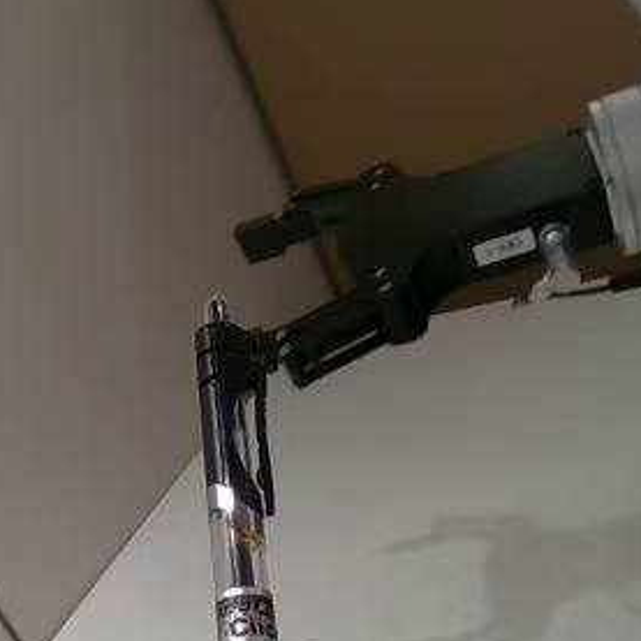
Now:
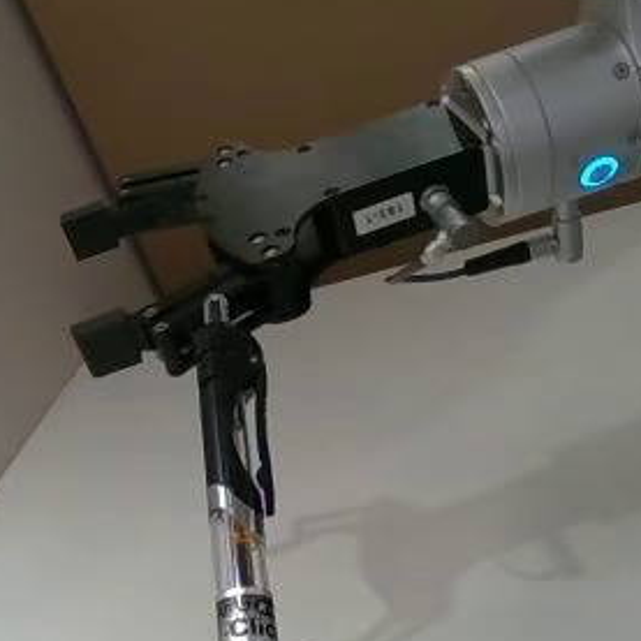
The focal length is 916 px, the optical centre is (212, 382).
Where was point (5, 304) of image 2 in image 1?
[196, 303]
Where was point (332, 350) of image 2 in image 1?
[512, 361]
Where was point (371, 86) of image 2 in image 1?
[565, 100]
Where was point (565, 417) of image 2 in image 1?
out of view
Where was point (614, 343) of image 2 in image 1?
out of view
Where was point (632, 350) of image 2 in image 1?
out of view
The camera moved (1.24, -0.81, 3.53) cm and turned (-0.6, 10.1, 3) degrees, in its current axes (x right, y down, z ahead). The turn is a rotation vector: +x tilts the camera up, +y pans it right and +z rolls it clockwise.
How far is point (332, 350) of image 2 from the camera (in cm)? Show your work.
Match in image 1: (512, 361)
Lens distortion: small
Without the rotation = (512, 361) rotated by (0.6, -10.1, -3) degrees = (340, 341)
Disparity in y = 341 − 350 = -9 px, too small to triangulate
Depth ≈ 70.4 cm
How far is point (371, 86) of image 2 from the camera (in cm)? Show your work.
Match in image 1: (565, 100)
Lens distortion: small
Without the rotation = (565, 100) rotated by (0.6, -10.1, -3) degrees = (376, 90)
Disparity in x = 376 − 371 = 5 px, too small to triangulate
Depth ≈ 73.6 cm
